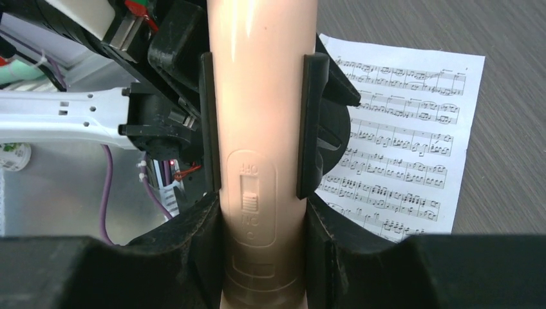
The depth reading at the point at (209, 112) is 9.3 cm.
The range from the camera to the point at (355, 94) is 16.6 cm.
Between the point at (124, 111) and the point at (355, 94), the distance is 25.6 cm.
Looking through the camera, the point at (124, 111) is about 30.8 cm away.
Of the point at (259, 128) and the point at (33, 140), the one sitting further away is the point at (33, 140).
